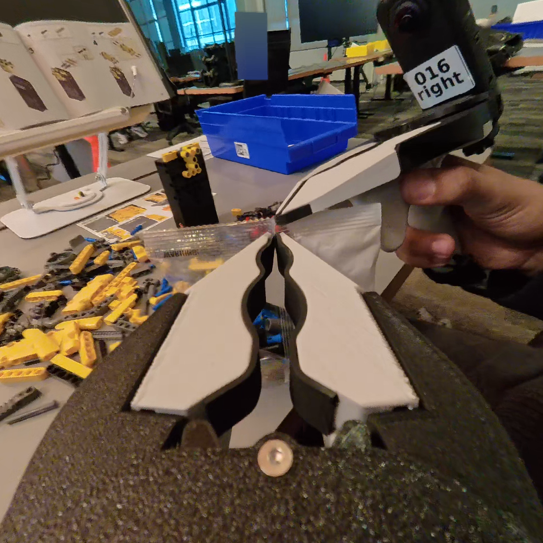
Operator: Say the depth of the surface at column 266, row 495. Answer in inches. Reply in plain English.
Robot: The surface at column 266, row 495 lies at roughly 1.9 in from the camera.
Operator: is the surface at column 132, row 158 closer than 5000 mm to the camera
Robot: Yes.
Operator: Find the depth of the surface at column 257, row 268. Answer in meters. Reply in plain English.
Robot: The z-distance from the camera to the surface at column 257, row 268 is 0.108 m.
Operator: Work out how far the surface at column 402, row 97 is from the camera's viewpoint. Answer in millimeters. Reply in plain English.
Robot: Measured from the camera, the surface at column 402, row 97 is 4597 mm away.
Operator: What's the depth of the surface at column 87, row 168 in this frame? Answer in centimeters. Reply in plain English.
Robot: The surface at column 87, row 168 is at a depth of 216.7 cm.
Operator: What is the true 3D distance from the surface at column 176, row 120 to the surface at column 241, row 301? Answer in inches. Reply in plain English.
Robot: Between the surface at column 176, row 120 and the surface at column 241, row 301, the distance is 186.0 in.
